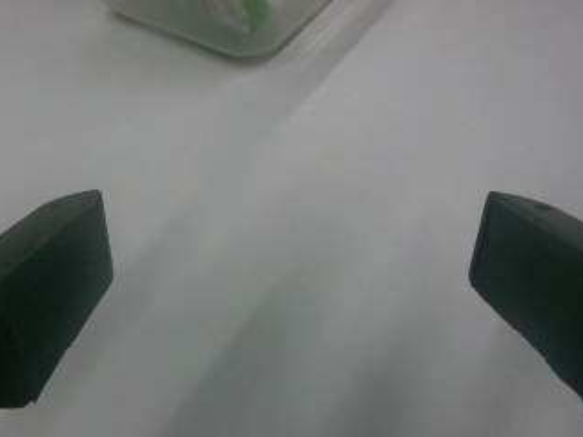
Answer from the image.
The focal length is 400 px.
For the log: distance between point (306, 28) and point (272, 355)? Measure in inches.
roughly 6.9 inches
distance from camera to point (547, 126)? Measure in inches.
roughly 6.7 inches
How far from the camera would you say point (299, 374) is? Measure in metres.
roughly 0.122 metres
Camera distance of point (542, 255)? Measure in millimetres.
roughly 77 millimetres
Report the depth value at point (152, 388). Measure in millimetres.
roughly 121 millimetres
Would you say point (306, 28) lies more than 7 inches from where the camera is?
yes
